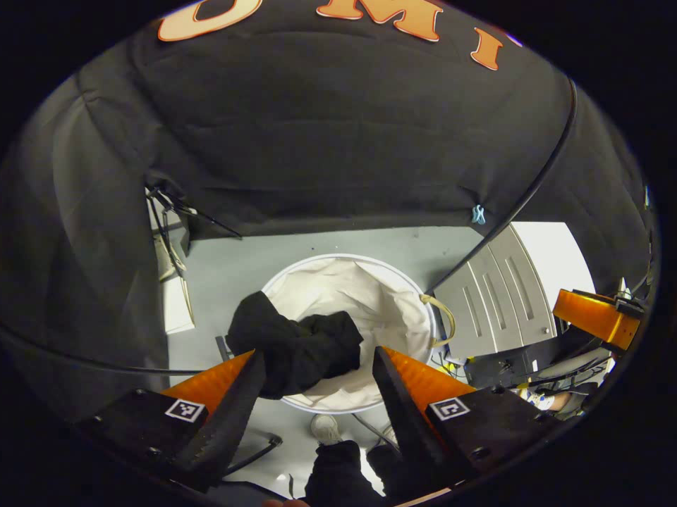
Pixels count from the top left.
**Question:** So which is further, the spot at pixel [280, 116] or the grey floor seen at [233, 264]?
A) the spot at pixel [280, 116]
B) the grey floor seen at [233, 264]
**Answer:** B)

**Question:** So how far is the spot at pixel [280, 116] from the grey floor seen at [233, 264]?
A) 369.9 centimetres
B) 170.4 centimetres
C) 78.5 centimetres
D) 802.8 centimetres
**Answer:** C)

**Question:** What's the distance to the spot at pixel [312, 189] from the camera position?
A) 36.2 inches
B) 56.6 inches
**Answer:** A)

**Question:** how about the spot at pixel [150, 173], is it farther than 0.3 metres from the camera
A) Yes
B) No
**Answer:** A)

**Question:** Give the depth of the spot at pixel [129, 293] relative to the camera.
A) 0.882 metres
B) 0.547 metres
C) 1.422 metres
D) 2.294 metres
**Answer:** B)

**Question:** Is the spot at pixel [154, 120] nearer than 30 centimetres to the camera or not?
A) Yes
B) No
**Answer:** B)

